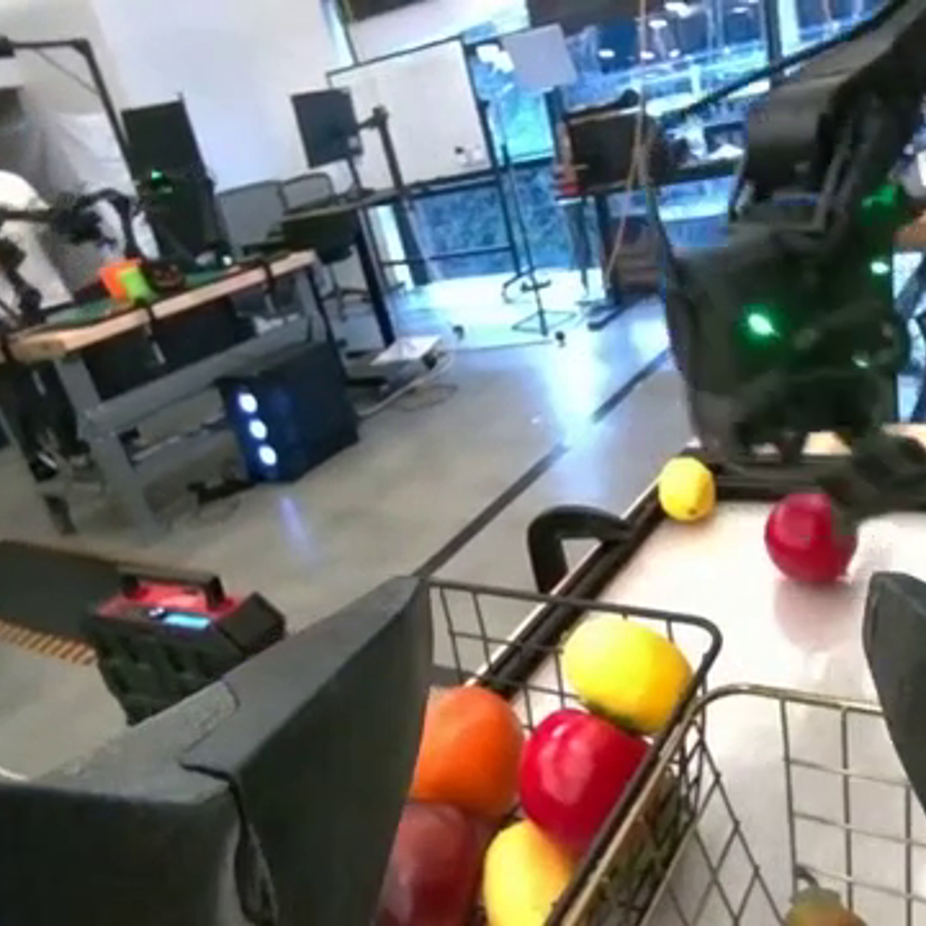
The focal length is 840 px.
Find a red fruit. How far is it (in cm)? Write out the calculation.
Location: (582, 754)
Opposite edges: (539, 828), (603, 722)
Size in the image = √((603 − 539)² + (828 − 722)²) = 124 px
True size ≈ 5.7 cm
Depth = focal length × true size ÷ size in the image = 840 × 5.7 ÷ 124 = 38.6 cm
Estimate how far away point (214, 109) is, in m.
4.788
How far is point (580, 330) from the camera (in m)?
4.869
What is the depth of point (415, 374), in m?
4.622
